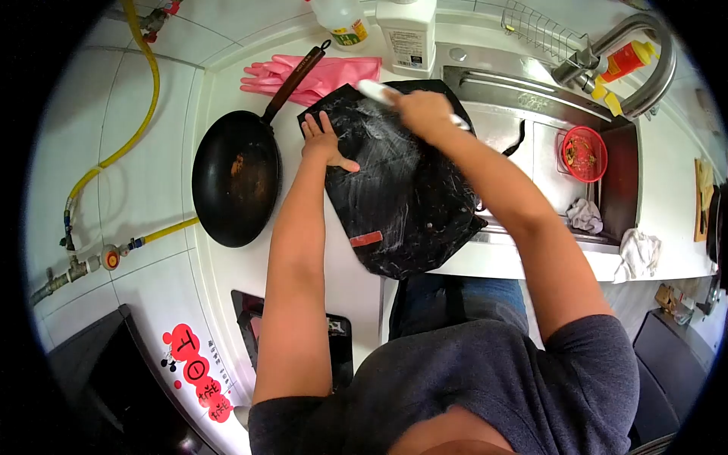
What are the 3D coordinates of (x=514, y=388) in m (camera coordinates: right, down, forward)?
(0.117, 0.132, 0.144)

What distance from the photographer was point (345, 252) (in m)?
0.507

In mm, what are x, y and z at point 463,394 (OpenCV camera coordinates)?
(75, 144, 165)

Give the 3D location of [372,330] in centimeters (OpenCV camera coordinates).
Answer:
(-2.1, 23.6, 54.9)

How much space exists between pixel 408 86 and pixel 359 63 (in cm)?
13.4

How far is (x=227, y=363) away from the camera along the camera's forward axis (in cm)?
66.7

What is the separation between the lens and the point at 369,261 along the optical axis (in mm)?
492

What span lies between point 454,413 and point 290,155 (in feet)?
1.778

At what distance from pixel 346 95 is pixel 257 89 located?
0.820 feet

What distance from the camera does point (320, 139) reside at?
419 millimetres

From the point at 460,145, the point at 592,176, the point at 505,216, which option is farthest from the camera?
the point at 592,176

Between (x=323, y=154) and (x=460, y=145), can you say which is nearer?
(x=460, y=145)

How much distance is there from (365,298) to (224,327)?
0.600 metres

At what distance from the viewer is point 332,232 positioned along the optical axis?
50.6 cm

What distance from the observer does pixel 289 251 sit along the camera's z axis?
271 millimetres

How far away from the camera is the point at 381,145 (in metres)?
0.447

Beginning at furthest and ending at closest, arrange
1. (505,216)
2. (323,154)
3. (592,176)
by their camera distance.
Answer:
1. (592,176)
2. (323,154)
3. (505,216)

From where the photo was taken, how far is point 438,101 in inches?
12.82

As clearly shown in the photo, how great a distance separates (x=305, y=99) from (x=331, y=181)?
0.685ft

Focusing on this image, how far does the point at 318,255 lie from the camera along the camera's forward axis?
0.309 meters

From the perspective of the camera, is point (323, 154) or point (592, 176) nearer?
point (323, 154)

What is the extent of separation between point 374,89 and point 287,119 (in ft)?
0.751
